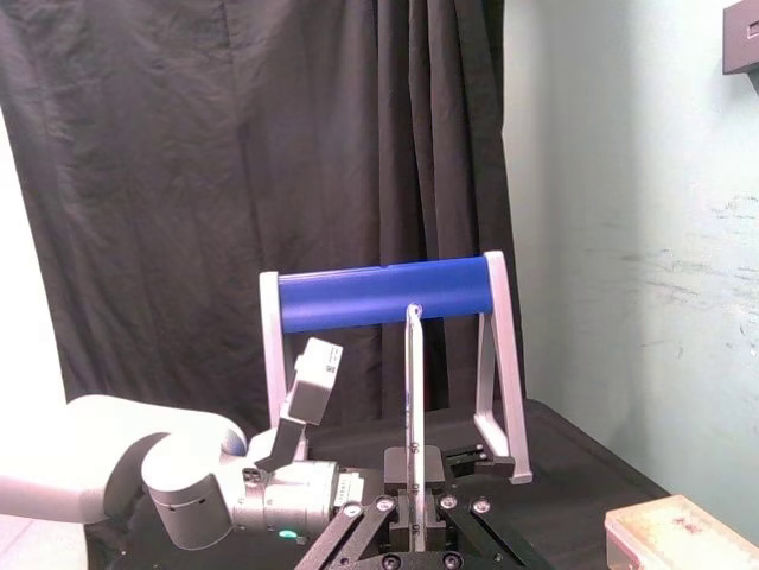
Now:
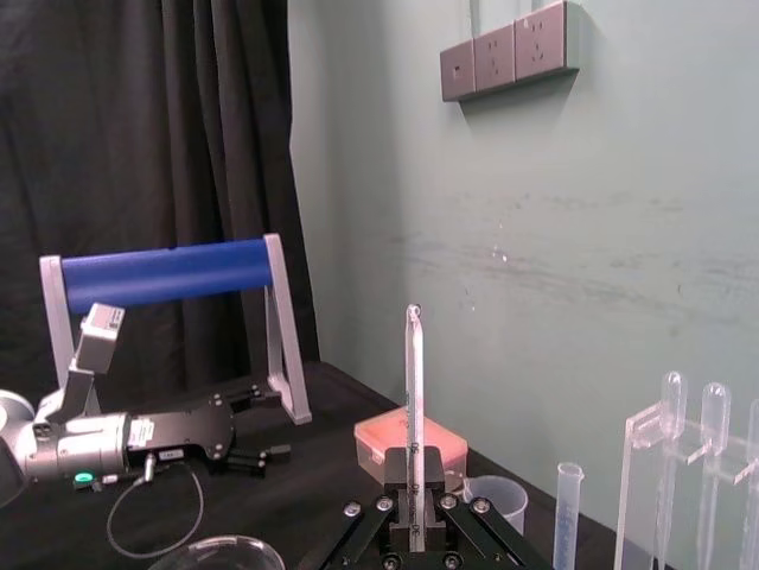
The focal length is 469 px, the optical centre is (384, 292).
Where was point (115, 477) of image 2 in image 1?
[318, 535]
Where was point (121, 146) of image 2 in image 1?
[334, 162]
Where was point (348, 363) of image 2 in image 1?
[551, 396]
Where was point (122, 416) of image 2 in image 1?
[330, 467]
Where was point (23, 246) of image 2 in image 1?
[249, 257]
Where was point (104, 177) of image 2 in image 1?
[318, 192]
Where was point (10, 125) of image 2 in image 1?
[246, 149]
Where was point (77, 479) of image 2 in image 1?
[281, 534]
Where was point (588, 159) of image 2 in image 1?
out of view
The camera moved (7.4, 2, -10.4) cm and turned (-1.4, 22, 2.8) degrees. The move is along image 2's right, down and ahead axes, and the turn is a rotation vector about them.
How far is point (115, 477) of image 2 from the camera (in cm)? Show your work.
In image 1: (318, 535)
Lens distortion: small
With the camera's turn undone = (318, 535) rotated by (1.4, -22, -2.8) degrees = (130, 560)
Disparity in y = 560 - 477 = 83 px
Pixels from centre = 560 - 292 = 268 px
Depth = (focal length * move down - pixels from centre * move ahead) / disparity = (469 * 2 - 268 * (-10.4)) / 83 = (938 - (-2787.2)) / 83 = 3725.2 / 83 = 44.9 cm
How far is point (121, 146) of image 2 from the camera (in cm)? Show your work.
In image 1: (334, 162)
Lens distortion: small
With the camera's turn undone = (334, 162) rotated by (1.4, -22, -2.8) degrees = (125, 139)
Disparity in y = 139 - 146 = -7 px, too small to triangulate
Depth by eye ≈ 114.6 cm
